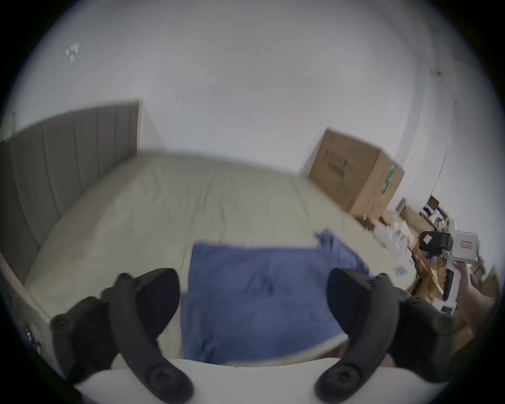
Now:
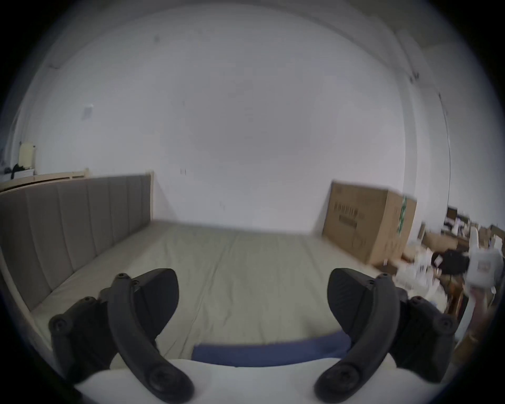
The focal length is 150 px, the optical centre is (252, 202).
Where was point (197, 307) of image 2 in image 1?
[188, 230]
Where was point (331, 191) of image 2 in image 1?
[324, 137]
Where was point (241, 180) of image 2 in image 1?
[235, 110]
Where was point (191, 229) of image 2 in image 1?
[179, 157]
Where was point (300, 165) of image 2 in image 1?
[298, 105]
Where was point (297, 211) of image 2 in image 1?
[287, 149]
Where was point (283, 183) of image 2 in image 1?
[279, 119]
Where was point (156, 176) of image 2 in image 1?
[145, 103]
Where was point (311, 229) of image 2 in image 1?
[299, 170]
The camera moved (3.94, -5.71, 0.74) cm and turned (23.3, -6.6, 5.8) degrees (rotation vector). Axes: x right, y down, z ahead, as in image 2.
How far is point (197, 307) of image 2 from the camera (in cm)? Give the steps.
In image 1: (188, 230)
Lens distortion: too large to triangulate
Depth by eye ≈ 38.2 cm
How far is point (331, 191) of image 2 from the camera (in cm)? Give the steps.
In image 1: (324, 137)
Lens distortion: too large to triangulate
Depth by eye ≈ 122.5 cm
